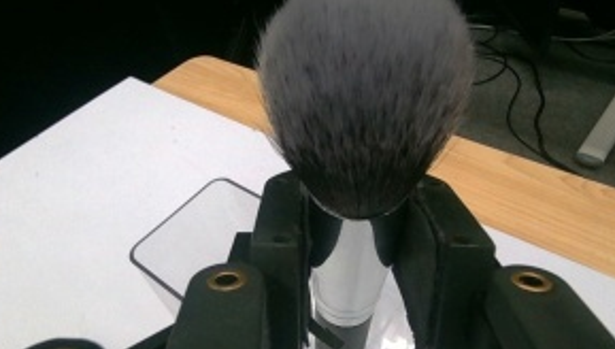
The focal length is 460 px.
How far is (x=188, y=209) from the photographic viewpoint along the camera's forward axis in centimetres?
22.8

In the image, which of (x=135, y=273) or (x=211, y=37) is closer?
(x=135, y=273)

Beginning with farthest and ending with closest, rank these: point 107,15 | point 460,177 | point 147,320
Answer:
point 107,15 → point 460,177 → point 147,320

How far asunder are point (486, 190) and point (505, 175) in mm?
24

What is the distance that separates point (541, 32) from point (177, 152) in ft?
4.325

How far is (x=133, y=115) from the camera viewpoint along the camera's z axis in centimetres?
47.7

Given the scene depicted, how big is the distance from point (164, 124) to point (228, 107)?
72mm

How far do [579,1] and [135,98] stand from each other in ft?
5.071

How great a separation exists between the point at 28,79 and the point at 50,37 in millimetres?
95

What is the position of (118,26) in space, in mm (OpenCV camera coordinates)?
(-427, -333, 1068)

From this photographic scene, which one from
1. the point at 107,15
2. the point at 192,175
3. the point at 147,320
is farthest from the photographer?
the point at 107,15

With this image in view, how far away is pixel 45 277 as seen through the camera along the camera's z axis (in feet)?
1.112

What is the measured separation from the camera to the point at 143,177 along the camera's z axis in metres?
0.405

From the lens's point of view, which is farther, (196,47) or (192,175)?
(196,47)

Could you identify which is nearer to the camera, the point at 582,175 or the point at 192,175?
the point at 192,175

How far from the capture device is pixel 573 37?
1659mm

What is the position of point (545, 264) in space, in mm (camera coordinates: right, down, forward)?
(148, 56, 281)

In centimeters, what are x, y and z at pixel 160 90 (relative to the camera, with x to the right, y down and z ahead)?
(-15.8, -9.0, 50.7)

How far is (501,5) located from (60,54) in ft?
4.231

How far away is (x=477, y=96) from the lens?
150.2 cm

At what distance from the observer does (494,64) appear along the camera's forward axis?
63.81 inches

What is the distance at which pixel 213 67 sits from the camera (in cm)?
56.9

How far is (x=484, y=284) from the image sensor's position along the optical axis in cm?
7.5
